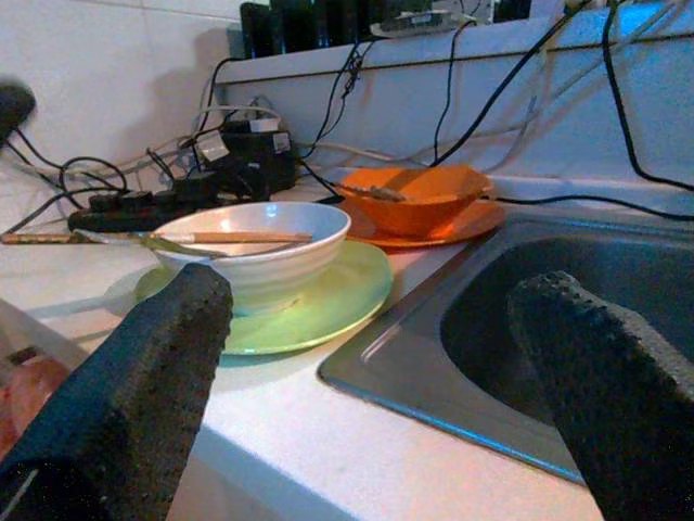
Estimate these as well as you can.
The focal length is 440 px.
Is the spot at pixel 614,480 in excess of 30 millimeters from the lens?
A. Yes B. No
A.
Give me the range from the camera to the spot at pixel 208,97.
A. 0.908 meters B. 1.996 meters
A.
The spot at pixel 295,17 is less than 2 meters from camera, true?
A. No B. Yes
B.
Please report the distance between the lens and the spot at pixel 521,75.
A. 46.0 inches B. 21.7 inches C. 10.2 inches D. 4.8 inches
B.
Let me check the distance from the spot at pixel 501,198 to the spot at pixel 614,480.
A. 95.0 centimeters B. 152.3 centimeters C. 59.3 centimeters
C.
